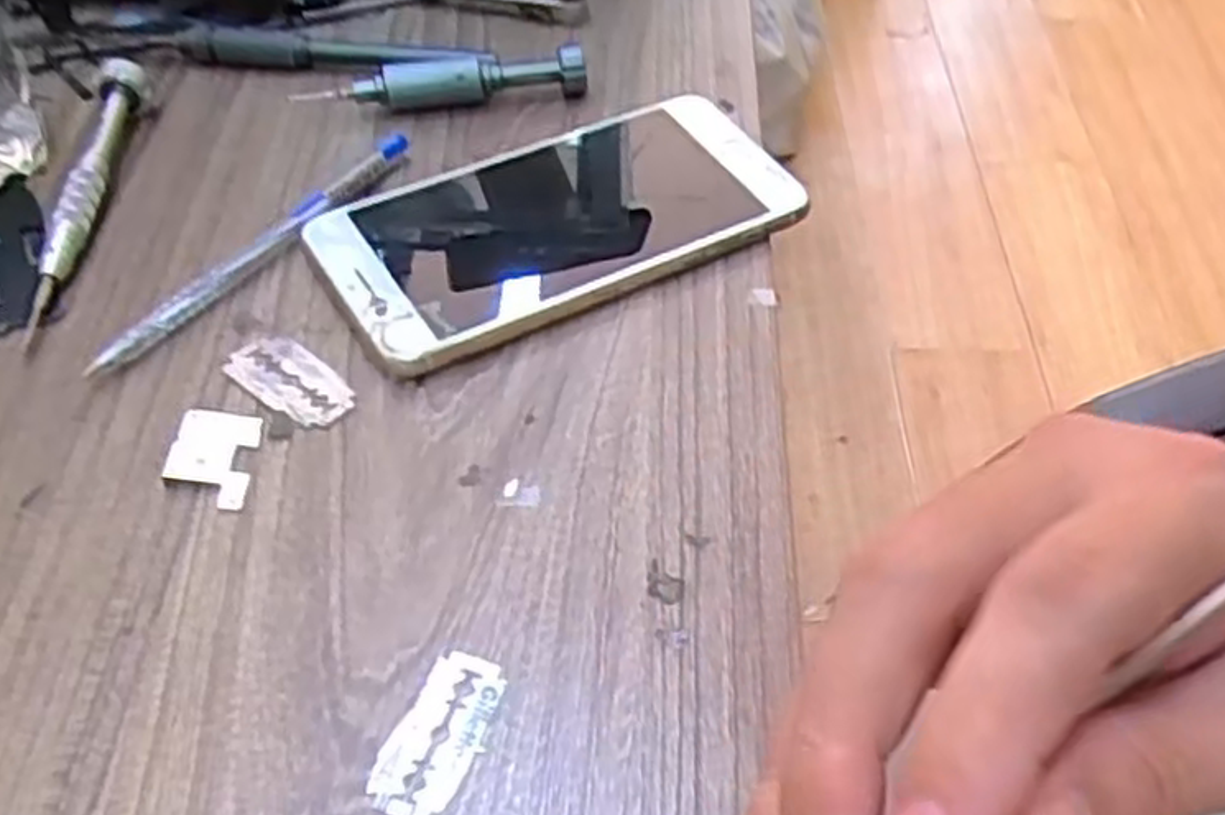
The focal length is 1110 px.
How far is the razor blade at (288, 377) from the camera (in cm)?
32.7
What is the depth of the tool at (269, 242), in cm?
35.6
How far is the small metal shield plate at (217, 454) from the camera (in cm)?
30.8
